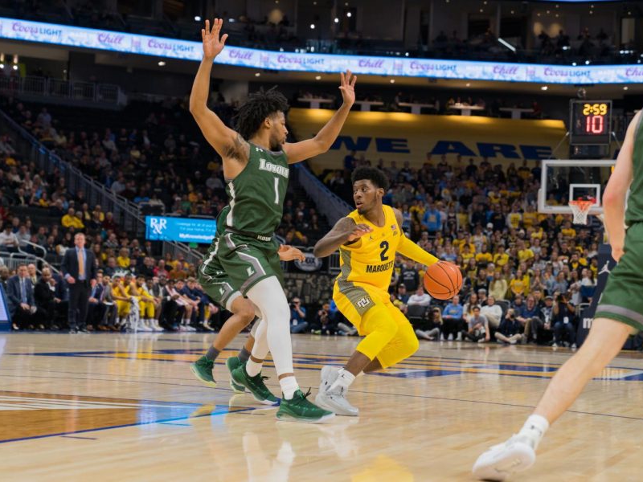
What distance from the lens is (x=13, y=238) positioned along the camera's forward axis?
21706 millimetres

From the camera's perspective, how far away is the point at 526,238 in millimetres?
27824

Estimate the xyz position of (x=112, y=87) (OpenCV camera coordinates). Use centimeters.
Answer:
(-817, -601, 3527)

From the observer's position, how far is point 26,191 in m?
25.2

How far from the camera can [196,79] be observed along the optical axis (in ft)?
18.6

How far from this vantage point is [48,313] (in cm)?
1924

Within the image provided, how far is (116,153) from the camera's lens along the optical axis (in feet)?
103

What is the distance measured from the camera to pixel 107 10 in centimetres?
3439

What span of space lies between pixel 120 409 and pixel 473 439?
2.28 m

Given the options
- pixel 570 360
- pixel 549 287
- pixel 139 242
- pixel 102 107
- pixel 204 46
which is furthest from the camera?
pixel 102 107

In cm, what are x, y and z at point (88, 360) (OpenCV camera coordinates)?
(-271, 139, 1051)

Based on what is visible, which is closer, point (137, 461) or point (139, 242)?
point (137, 461)

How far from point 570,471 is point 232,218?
9.45 feet

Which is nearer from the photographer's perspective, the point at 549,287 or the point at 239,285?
the point at 239,285

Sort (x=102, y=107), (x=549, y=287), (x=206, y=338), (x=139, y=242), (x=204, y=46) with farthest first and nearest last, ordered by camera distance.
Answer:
(x=102, y=107), (x=139, y=242), (x=549, y=287), (x=206, y=338), (x=204, y=46)

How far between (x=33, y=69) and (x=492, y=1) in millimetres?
19542

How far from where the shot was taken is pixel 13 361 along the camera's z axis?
32.6ft

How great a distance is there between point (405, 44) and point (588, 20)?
28.2 ft

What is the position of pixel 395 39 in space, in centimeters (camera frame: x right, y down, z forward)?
(320, -875, 3929)

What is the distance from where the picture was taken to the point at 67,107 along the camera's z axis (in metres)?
33.5

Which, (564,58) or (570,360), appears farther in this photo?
(564,58)

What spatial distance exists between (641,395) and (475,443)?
395 cm

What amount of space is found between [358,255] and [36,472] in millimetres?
3832
